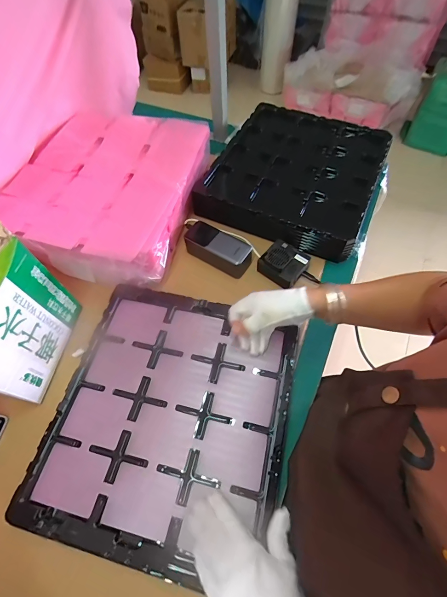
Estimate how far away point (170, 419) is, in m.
0.446
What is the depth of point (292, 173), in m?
0.629
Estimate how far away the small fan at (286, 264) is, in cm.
56.6
